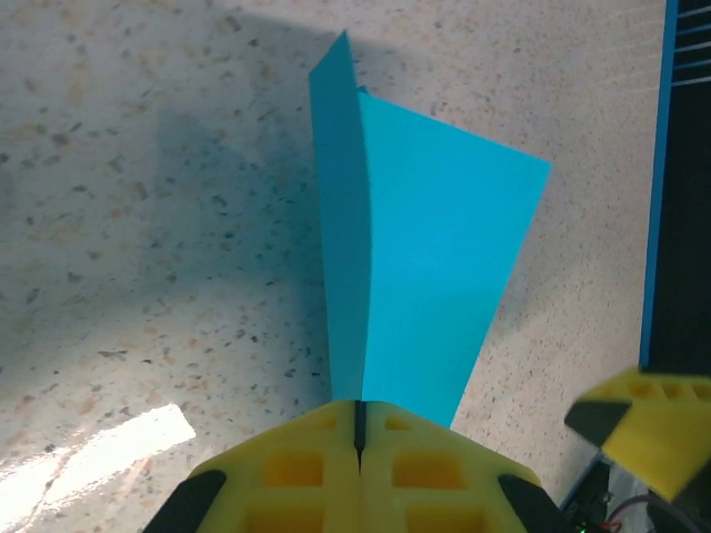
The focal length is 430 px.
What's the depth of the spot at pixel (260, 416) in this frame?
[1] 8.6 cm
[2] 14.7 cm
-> 2
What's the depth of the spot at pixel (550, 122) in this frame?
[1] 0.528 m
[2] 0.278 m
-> 2
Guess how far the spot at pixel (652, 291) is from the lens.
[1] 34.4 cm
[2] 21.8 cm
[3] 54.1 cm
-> 3
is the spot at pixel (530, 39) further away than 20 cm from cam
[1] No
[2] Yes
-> 2
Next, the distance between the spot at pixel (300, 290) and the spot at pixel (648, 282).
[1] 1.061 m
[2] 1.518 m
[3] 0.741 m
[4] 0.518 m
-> 4
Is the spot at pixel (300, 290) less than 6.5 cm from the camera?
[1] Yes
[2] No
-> 2
